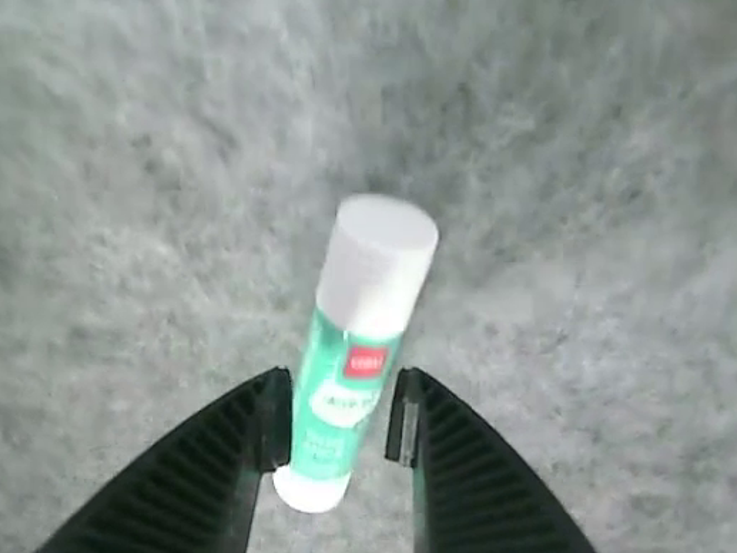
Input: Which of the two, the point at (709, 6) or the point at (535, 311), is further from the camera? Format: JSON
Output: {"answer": "point at (535, 311)"}
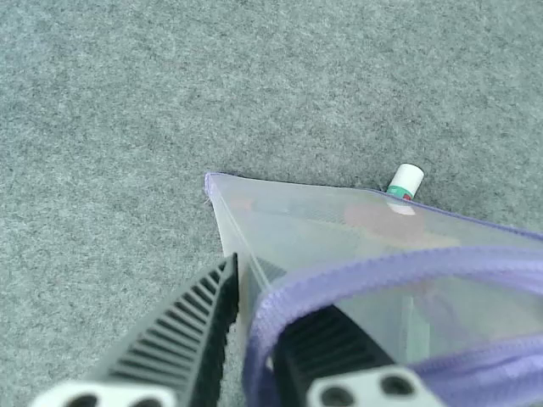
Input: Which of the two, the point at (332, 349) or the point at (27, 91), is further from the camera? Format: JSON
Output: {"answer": "point at (27, 91)"}
